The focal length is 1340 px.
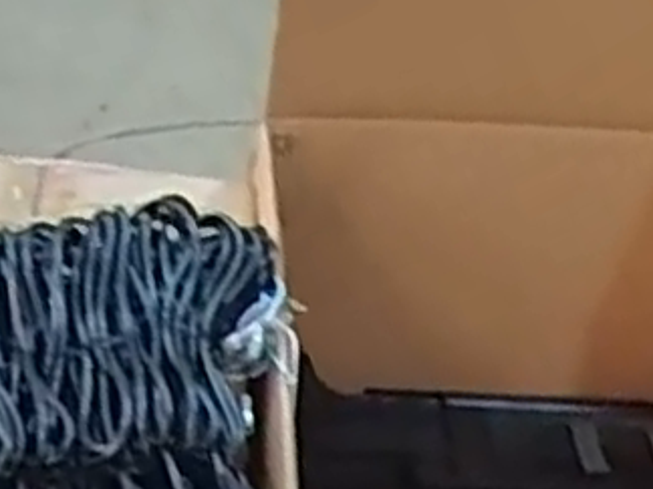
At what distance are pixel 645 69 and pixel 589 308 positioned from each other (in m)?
0.238

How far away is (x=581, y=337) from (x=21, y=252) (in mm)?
570

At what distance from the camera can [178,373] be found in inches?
33.72

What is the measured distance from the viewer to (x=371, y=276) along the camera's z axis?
4.086ft

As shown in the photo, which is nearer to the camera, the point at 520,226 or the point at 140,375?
the point at 140,375

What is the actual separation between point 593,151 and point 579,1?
0.493ft

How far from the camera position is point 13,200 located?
3.577ft

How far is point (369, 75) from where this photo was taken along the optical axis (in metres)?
1.182

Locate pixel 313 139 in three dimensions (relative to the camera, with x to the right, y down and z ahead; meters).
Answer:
(-0.011, -0.089, 1.143)

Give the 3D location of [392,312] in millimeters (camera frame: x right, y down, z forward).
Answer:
(61, 64, 1264)

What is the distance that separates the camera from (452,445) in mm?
1175

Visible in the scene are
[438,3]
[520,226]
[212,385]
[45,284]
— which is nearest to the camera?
[212,385]

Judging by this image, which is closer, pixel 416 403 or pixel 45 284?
pixel 45 284

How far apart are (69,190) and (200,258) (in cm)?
20.5

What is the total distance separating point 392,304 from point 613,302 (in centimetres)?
20.7

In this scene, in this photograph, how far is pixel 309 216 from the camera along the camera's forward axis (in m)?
1.192

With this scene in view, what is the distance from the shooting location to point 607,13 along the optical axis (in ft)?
3.729

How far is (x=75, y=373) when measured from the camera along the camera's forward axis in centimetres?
88.9

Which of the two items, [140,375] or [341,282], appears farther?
[341,282]

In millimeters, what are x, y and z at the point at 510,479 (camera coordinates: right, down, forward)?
(157, 201, 1159)

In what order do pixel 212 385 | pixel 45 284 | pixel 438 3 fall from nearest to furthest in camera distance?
pixel 212 385, pixel 45 284, pixel 438 3

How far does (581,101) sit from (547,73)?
0.042 m

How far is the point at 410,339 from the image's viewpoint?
1.281 meters
